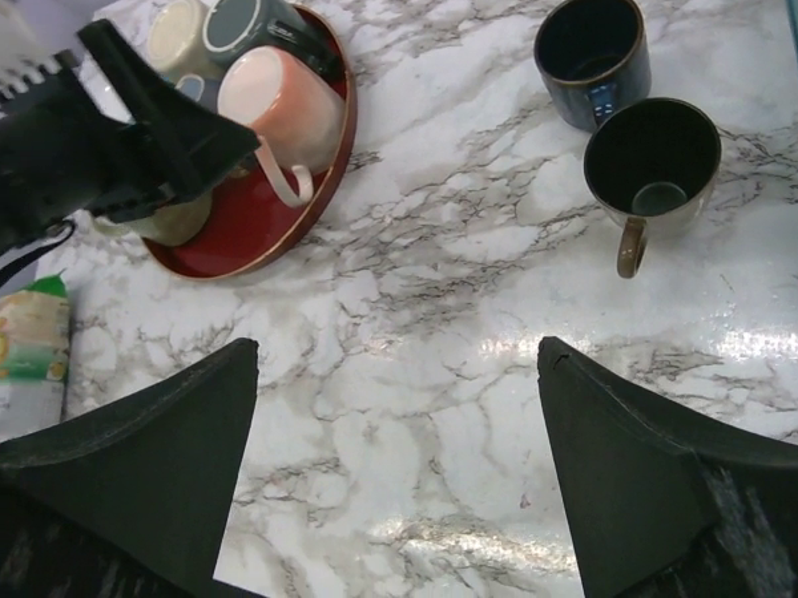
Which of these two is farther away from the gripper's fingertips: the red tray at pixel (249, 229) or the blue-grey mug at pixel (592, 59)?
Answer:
the red tray
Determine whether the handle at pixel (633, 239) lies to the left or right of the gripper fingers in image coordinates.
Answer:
right
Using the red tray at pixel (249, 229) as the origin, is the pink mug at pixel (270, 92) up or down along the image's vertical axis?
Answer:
up
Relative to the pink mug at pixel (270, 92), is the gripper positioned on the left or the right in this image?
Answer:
right
